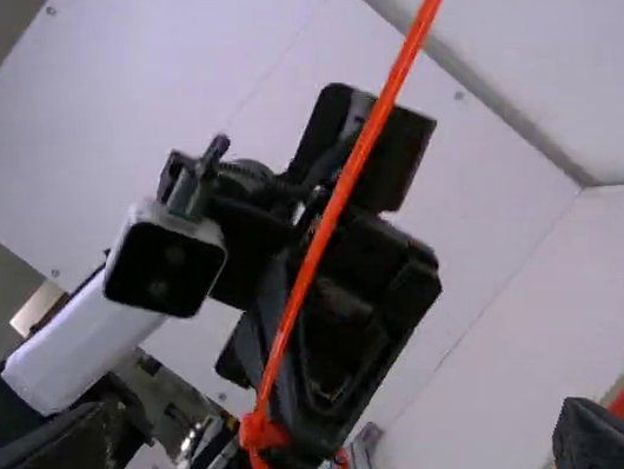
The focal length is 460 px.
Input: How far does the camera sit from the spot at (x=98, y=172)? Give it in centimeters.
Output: Approx. 86.6 centimeters
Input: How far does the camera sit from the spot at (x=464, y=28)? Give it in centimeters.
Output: Approx. 76.3 centimeters
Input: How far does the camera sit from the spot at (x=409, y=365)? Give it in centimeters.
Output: Approx. 88.0 centimeters
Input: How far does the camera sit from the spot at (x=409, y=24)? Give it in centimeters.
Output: Approx. 84.4 centimeters
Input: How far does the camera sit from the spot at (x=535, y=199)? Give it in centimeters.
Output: Approx. 86.1 centimeters
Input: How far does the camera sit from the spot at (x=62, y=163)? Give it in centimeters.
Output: Approx. 86.5 centimeters
